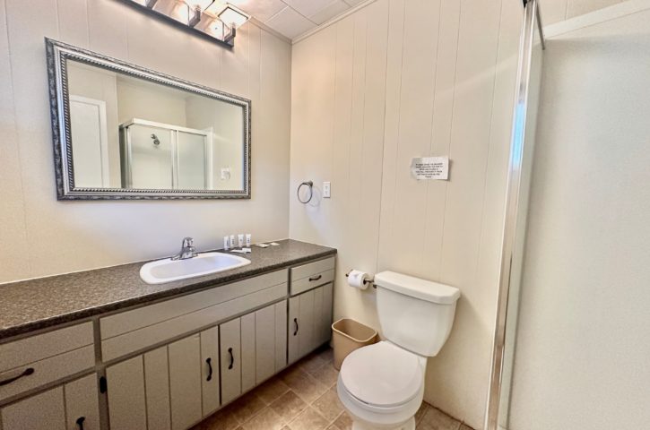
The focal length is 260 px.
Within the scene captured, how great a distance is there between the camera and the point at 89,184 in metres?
1.38

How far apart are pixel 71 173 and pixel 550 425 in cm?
267

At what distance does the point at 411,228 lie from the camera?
165cm

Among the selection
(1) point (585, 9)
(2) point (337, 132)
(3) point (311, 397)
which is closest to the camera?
(1) point (585, 9)

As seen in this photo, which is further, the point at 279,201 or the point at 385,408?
the point at 279,201

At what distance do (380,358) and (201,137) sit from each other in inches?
70.8

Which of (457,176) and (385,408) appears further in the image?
(457,176)

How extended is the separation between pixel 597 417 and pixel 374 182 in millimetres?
1542

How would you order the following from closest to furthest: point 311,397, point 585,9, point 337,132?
point 585,9, point 311,397, point 337,132

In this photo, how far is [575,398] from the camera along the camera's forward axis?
1167mm

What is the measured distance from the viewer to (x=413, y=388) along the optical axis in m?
1.17

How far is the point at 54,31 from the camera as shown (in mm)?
1266

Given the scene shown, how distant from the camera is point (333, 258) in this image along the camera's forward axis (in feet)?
6.76

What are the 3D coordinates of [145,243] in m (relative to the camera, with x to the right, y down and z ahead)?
(-1.11, 0.17, 1.61)

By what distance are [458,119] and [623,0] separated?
26.2 inches

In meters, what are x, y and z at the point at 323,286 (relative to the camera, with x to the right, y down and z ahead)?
(-0.01, 0.55, 2.02)

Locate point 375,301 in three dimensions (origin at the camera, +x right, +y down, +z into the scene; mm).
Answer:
(360, 620, 1860)

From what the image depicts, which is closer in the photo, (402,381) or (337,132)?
(402,381)

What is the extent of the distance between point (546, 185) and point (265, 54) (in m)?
2.11

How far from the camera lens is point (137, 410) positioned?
116cm

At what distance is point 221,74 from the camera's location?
6.19 feet

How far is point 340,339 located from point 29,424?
1.48 m

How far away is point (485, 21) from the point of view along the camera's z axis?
1322mm
